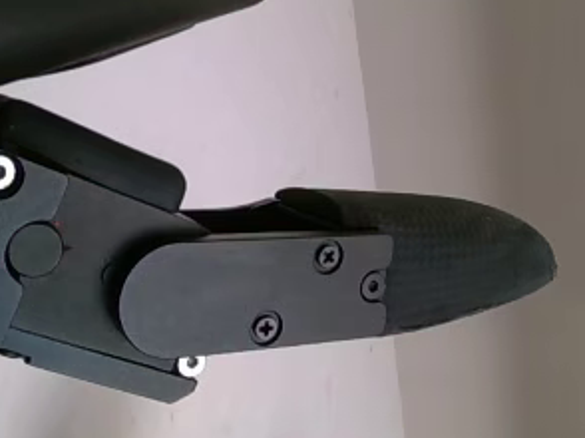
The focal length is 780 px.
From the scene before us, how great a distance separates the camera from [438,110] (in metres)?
0.548

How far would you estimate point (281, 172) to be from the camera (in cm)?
43.1

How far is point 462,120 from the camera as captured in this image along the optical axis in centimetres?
54.6

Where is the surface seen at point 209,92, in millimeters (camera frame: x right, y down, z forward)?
(-38, -58, 353)

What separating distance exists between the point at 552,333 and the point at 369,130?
0.199 m

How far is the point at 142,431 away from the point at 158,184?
243mm

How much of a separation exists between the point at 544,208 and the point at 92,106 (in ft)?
1.227

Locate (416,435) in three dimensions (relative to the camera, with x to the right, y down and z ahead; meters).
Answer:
(0.103, 0.181, 0.685)

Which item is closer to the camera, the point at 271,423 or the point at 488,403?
the point at 271,423

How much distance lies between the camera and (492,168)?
553 mm

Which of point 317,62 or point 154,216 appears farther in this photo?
point 317,62

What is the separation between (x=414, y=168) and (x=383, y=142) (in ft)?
0.096

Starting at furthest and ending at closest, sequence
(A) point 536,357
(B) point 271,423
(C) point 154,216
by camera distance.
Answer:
1. (A) point 536,357
2. (B) point 271,423
3. (C) point 154,216

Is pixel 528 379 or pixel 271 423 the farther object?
pixel 528 379

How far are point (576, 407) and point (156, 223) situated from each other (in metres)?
0.592

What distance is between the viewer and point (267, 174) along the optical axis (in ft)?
1.361

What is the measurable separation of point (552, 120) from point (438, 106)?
0.240 feet

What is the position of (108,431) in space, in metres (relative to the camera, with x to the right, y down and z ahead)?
(-0.068, 0.078, 0.288)

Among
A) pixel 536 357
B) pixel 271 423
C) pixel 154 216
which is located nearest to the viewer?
pixel 154 216

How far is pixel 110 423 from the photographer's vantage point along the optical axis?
0.288 metres

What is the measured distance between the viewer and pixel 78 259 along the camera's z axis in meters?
0.083

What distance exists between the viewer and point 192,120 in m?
0.338

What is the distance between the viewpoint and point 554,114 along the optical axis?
0.522 metres
